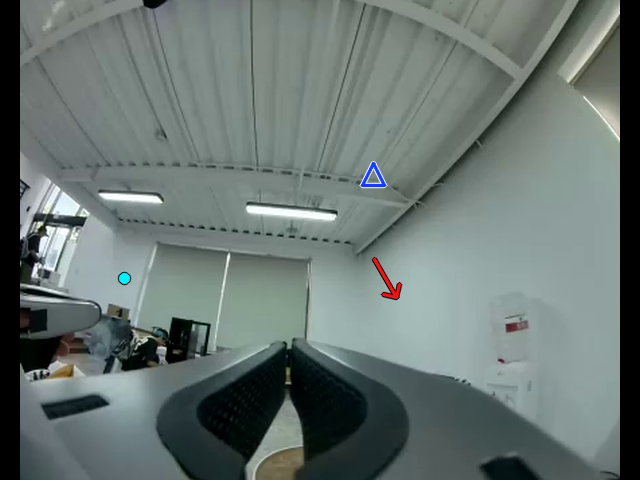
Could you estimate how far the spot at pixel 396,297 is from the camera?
around 10 ft
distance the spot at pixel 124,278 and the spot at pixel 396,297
around 18 ft
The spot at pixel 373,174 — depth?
around 8 ft
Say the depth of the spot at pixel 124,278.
around 11 ft
